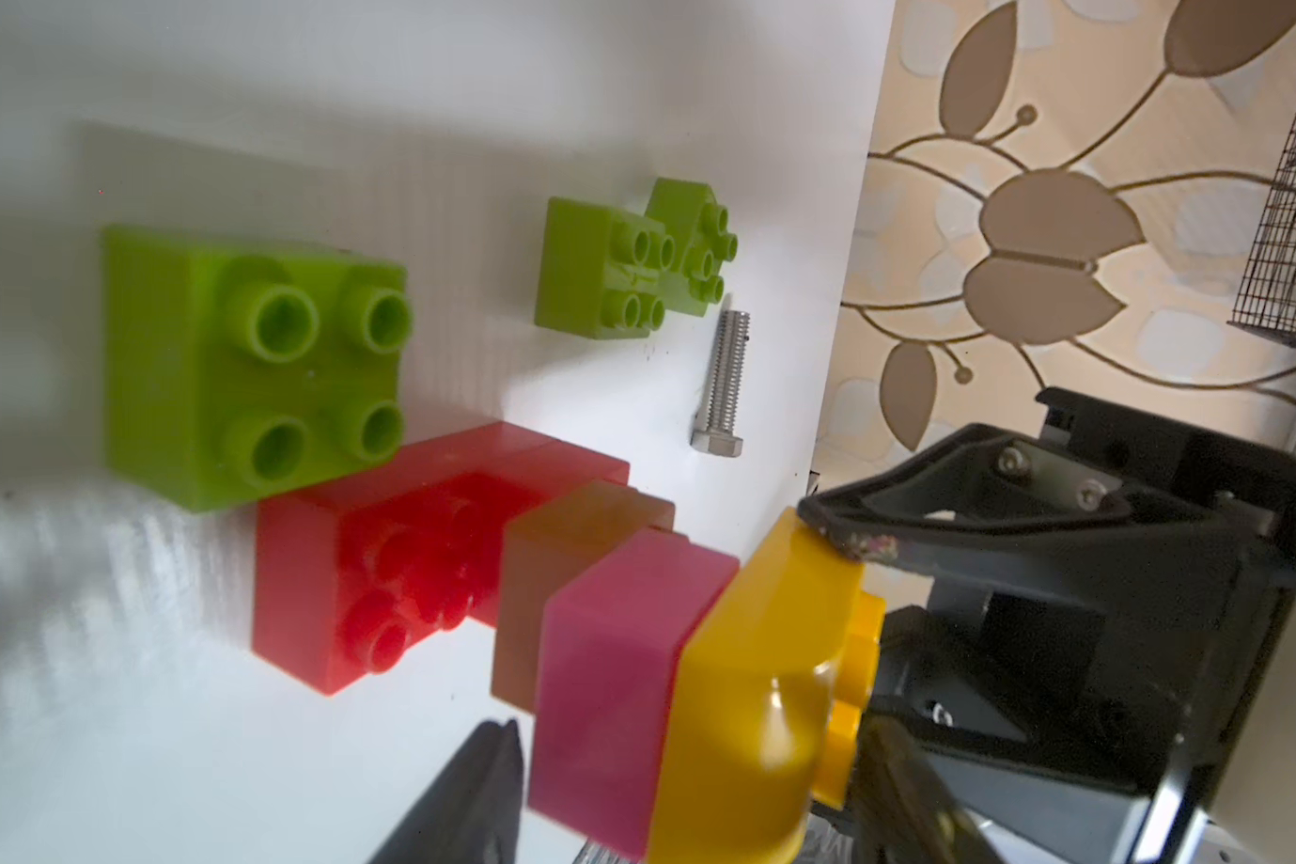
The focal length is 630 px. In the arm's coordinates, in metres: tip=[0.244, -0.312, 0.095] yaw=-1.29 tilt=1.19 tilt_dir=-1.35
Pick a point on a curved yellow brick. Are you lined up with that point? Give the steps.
Curved yellow brick: at (772, 639)
Going straight down, the gripper lands at: (693, 754)
Offset right in the image ≈ 0.007 m
Offset up in the image ≈ 0.020 m
Image right, in the arm's axes = (cos(yaw), sin(yaw)) = (cos(-1.29), sin(-1.29)) = (0.277, -0.961)
Image up, in the arm's axes = (-sin(yaw), cos(yaw)) = (0.961, 0.277)
Move = offset right × image right + offset up × image up = 0.007 × (0.277, -0.961) + 0.020 × (0.961, 0.277) = (0.021, -0.001) m
Target = tip + move = (0.244, -0.312) + (0.021, -0.001) = (0.265, -0.313) m
Distance to move = √(0.021² + (-0.001)²) = 0.021 m
Lined up (within 0.02 m)? 0.021 ≥ 0.02, so no
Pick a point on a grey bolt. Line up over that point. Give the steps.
Grey bolt: at (715, 439)
Going straight down, the gripper lands at: (693, 754)
Offset right in the image ≈ 0.175 m
Offset up in the image ≈ -0.069 m (measured parallel to the ground, though from here the point appears above the landing spot)
Image right, in the arm's axes = (cos(yaw), sin(yaw)) = (cos(-1.29), sin(-1.29)) = (0.277, -0.961)
Image up, in the arm's axes = (-sin(yaw), cos(yaw)) = (0.961, 0.277)
Move = offset right × image right + offset up × image up = 0.175 × (0.277, -0.961) + (-0.069) × (0.961, 0.277) = (-0.018, -0.187) m
Target = tip + move = (0.244, -0.312) + (-0.018, -0.187) = (0.226, -0.499) m
Distance to move = √((-0.018)² + (-0.187)²) = 0.188 m
Lined up before the move (within 0.02 m)? 0.188 ≥ 0.02, so no
